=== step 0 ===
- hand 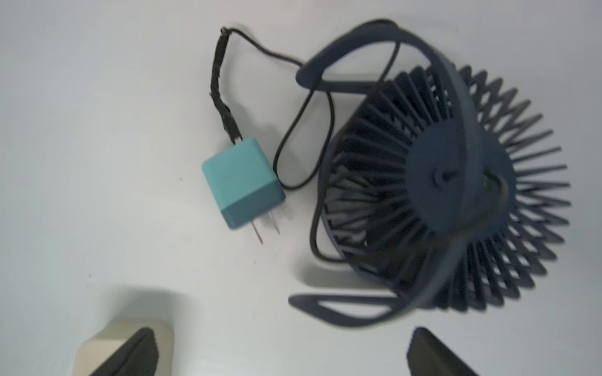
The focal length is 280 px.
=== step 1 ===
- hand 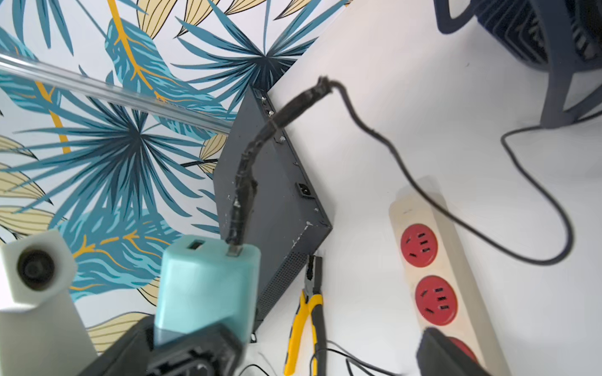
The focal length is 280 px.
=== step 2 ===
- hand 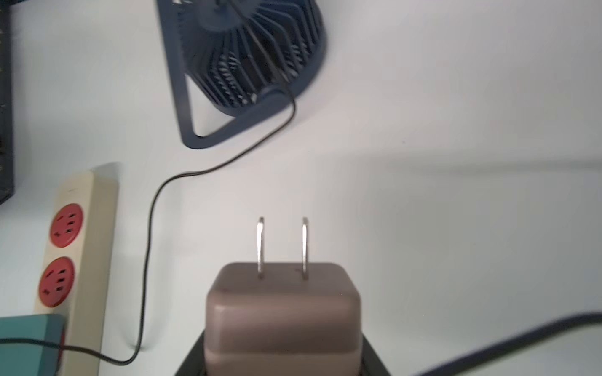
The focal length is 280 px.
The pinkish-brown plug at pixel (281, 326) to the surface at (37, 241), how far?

34.6cm

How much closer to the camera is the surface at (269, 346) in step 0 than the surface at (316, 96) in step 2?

5.4cm

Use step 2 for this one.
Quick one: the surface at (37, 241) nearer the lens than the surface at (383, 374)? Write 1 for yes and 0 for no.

0

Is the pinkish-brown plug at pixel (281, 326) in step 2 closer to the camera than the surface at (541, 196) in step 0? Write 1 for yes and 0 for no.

1

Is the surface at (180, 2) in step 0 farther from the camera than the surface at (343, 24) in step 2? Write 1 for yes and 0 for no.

0

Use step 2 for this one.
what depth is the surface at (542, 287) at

16.9cm

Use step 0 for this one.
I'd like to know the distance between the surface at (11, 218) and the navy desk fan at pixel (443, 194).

27.3cm

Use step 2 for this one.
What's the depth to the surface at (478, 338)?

16.8cm

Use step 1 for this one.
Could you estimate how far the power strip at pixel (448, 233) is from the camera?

26.8cm

